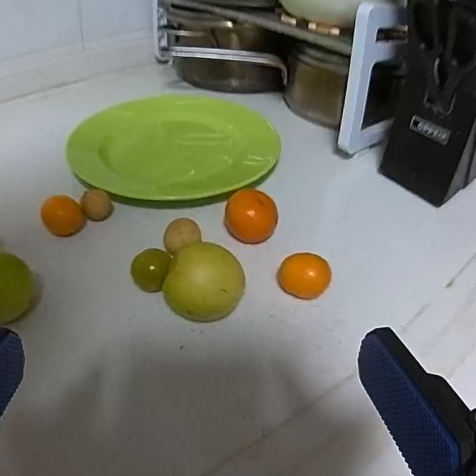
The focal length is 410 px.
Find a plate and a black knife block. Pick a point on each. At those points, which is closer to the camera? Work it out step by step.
Plate: pixel (169, 147), depth ≈ 43.4 cm
Black knife block: pixel (443, 141), depth ≈ 32.9 cm
Compare the depths: 32.9 < 43.4
Closer: black knife block
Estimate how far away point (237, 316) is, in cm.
26.3
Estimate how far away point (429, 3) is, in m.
0.26
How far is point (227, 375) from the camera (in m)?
0.23
